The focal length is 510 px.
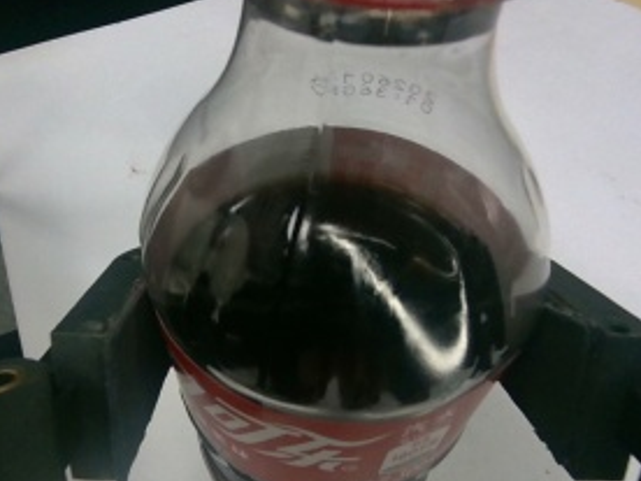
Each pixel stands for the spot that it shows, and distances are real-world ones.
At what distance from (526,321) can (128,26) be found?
0.42 meters

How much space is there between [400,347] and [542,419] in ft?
0.12

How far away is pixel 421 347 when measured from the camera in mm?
71

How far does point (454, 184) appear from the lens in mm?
72

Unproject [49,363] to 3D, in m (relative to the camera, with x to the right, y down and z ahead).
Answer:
(-0.039, 0.018, 0.070)

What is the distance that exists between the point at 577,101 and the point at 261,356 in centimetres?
33.8

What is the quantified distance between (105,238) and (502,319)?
0.762 feet

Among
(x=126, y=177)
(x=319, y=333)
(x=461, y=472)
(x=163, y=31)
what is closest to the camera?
(x=319, y=333)

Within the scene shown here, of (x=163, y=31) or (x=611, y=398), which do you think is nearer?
(x=611, y=398)

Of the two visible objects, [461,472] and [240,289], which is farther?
[461,472]

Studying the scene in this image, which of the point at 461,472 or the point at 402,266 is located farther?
the point at 461,472

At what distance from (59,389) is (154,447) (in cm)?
13.9

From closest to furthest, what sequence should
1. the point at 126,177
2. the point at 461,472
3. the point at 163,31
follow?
the point at 461,472
the point at 126,177
the point at 163,31

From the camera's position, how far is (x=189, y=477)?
18.4 centimetres

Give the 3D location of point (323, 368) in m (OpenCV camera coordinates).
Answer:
(0.000, 0.017, 0.069)

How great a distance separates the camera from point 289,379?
0.227 ft

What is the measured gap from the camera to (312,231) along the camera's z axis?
68 millimetres

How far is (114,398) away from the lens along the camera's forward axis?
0.234ft

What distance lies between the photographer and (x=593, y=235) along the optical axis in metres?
0.26

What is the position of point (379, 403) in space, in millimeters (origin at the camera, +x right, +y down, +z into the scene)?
(8, 22, 70)

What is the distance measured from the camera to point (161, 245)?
77 millimetres

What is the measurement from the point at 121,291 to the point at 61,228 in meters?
0.21

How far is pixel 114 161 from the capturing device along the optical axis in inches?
11.84
